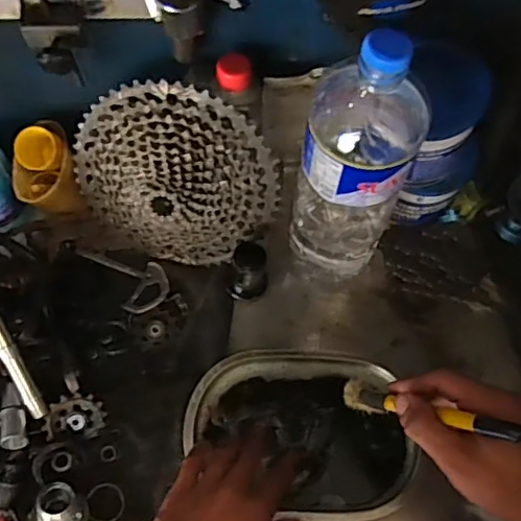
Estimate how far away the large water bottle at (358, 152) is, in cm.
51.4
